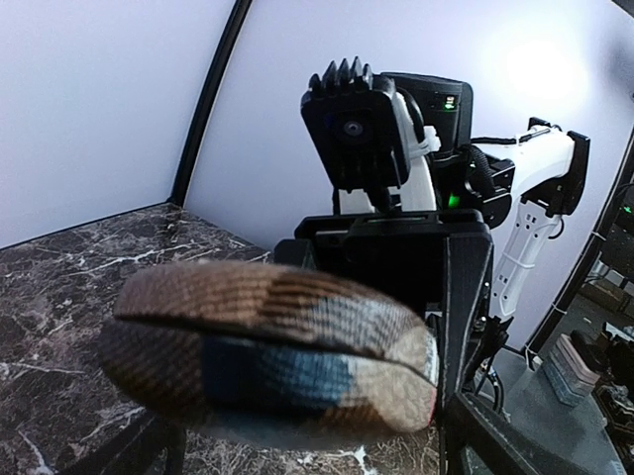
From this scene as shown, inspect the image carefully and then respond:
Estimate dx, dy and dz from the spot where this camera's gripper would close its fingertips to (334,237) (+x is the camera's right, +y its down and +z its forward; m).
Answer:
(0.011, -0.054, 0.079)

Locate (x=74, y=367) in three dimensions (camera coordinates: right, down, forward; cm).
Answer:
(-25.8, 14.2, 29.6)

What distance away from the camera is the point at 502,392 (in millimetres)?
517

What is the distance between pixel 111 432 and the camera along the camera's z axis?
0.252 m

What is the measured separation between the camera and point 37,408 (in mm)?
228

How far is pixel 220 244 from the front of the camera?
708 millimetres

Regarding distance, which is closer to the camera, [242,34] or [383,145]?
[383,145]

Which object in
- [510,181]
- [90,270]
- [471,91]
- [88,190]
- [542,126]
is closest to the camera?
[471,91]

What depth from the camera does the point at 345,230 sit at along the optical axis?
17.6cm

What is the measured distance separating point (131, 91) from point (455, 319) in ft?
2.230

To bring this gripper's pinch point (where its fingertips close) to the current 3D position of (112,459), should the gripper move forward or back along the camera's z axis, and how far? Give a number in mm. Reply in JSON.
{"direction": "back", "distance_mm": 36}

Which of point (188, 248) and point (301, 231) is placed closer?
point (301, 231)

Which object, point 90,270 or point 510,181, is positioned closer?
point 510,181

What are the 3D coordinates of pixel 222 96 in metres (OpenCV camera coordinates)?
(-0.221, -0.366, 0.804)

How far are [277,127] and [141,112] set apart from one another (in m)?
0.320

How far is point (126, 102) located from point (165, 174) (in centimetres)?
26.7

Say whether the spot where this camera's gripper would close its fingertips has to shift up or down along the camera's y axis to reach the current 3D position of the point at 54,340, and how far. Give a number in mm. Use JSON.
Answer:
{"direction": "down", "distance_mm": 66}

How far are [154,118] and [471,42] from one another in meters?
0.716

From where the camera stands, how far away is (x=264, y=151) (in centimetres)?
80.6

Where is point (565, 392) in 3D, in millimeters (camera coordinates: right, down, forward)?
(574, 343, 556)

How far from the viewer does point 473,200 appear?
9.33 inches

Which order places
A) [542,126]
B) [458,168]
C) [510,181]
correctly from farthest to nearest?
[542,126], [510,181], [458,168]

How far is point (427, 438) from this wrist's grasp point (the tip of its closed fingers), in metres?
0.399

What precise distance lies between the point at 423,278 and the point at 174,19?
2.314ft

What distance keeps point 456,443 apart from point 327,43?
2.619 feet

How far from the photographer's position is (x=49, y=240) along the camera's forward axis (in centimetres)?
46.4

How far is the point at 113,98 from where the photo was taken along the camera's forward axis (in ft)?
1.729
